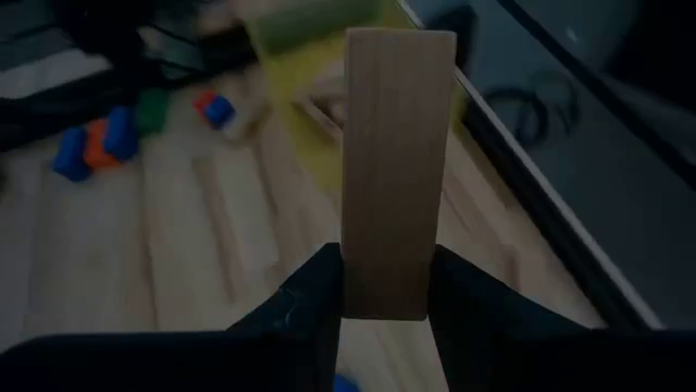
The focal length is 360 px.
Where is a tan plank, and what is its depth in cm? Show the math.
Position in the image: (399, 82)
Edge pixels: (387, 317), (401, 30)
Size in pixels = √((401 - 387)² + (317 - 30)²) = 287 px
Real size ≈ 7.3 cm
Distance = focal length · real size / size in pixels = 360 · 7.3 / 287 = 9.2 cm
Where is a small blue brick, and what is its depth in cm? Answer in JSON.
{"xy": [71, 167], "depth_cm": 43.0}
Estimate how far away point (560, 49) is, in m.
1.61
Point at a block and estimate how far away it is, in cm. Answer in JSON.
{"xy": [98, 159], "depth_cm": 44.2}
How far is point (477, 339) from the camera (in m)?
0.07
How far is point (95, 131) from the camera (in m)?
0.46
